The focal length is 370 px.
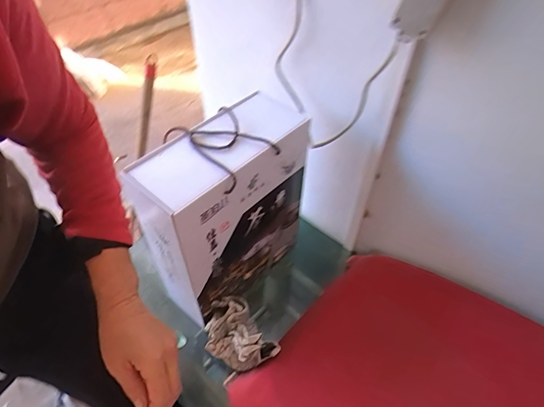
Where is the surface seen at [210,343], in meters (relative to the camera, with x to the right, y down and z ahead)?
(-0.115, 0.262, 0.691)

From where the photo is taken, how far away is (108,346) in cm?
39.4

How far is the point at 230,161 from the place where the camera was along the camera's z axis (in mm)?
557

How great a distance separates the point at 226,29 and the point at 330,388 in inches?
29.16

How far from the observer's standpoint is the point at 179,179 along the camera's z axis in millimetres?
546

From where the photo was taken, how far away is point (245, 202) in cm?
62.1

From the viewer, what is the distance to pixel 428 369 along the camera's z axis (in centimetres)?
59.2

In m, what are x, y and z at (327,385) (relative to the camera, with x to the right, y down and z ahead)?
(0.093, 0.306, 0.624)

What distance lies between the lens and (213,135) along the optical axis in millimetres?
602

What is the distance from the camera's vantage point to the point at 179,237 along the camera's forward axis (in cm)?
53.4

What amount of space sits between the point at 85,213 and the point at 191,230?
0.565 ft

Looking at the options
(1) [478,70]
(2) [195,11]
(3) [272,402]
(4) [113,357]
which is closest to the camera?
(4) [113,357]

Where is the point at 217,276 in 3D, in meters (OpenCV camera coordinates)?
(-0.101, 0.134, 0.677)

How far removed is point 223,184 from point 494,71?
37.7 cm

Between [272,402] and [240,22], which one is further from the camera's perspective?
[240,22]

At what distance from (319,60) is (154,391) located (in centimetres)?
57.8

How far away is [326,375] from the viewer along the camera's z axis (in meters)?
0.64

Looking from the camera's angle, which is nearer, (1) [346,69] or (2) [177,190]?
(2) [177,190]

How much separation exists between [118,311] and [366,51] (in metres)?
0.48

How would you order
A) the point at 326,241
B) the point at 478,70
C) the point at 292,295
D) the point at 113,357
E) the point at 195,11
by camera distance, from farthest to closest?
the point at 292,295
the point at 326,241
the point at 195,11
the point at 478,70
the point at 113,357

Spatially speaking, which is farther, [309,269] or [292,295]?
[292,295]

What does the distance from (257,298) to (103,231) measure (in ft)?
2.75

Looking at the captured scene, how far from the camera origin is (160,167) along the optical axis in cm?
56.7
